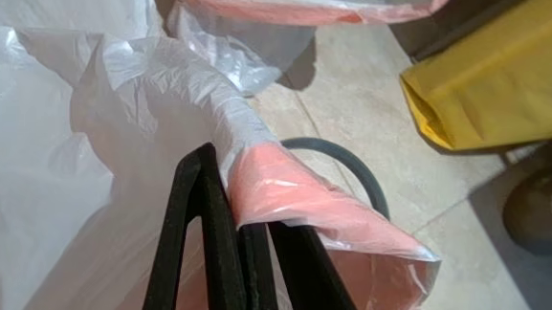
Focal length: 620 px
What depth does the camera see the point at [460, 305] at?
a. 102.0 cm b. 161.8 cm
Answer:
a
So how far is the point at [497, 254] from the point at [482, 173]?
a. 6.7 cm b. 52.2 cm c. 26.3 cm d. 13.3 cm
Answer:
d
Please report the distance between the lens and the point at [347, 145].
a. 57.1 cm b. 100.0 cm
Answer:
b
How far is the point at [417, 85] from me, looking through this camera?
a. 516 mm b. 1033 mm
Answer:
b
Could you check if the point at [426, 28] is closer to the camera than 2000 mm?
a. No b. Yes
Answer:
b
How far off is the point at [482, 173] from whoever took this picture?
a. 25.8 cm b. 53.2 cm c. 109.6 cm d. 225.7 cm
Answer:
c
